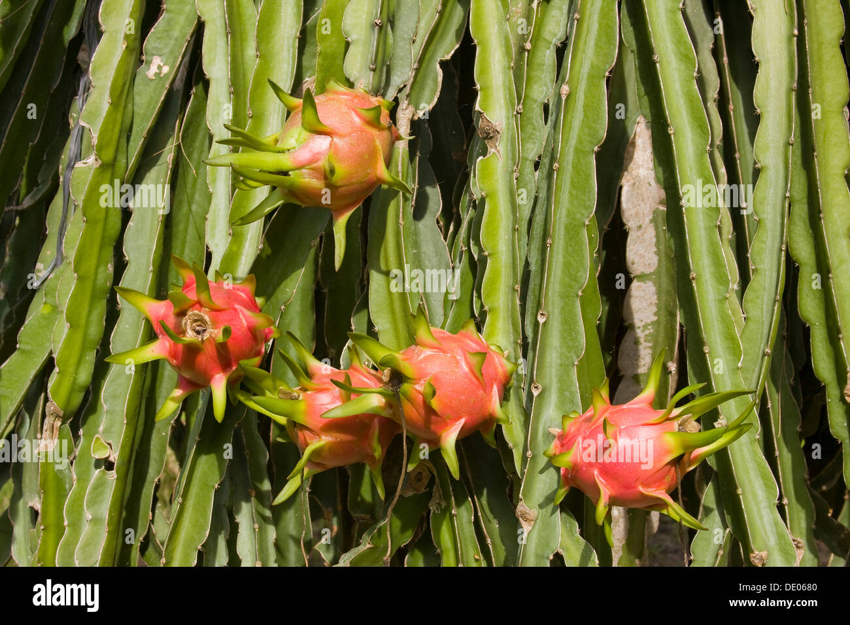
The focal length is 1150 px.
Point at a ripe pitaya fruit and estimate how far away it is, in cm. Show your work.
Location: (638, 449)
Endpoints: (561, 472), (748, 412)
Apparent size = sqrt((748 - 561)^2 + (472 - 412)^2) = 196 px
True size ≈ 14.5 cm
Distance from the camera = focal length * true size / apparent size = 1150 * 14.5 / 196 = 85.1 cm
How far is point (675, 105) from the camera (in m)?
0.98
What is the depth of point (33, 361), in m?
1.02
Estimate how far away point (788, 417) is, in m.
1.03
